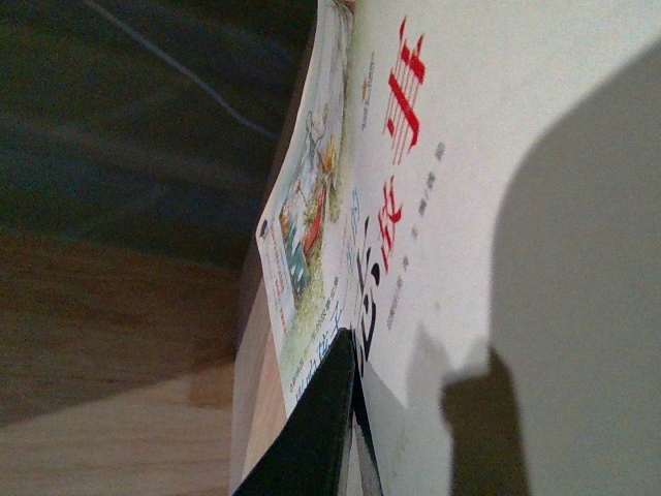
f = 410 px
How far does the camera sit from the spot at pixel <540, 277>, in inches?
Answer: It's roughly 2.0 in from the lens.
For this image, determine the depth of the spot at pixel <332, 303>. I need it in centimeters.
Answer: Approximately 11.9 cm.
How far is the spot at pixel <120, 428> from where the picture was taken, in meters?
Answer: Estimated at 0.291 m.
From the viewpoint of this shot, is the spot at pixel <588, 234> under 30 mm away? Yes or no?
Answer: no
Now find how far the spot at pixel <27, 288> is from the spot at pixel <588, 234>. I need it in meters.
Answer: It comes to 0.437 m.
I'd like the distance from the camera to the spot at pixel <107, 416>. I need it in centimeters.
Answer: The spot at pixel <107, 416> sits about 29.5 cm away.
